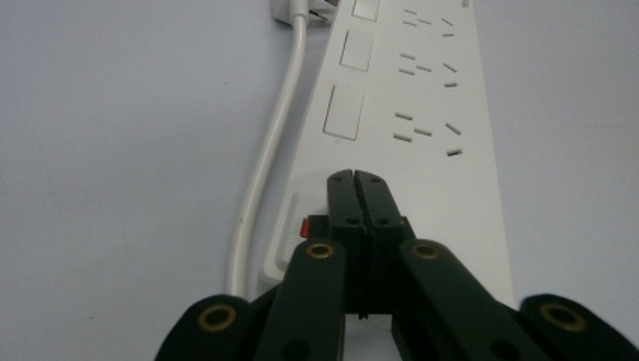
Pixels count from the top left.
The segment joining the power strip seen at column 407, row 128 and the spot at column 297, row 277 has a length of ten centimetres.
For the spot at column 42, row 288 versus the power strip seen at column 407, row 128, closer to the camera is the spot at column 42, row 288.
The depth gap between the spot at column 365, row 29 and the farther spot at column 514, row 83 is four centimetres.
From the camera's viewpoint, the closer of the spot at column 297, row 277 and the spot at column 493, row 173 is the spot at column 297, row 277.
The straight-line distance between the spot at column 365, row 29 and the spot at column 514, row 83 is eleven centimetres.
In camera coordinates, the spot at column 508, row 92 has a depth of twenty-one centimetres.
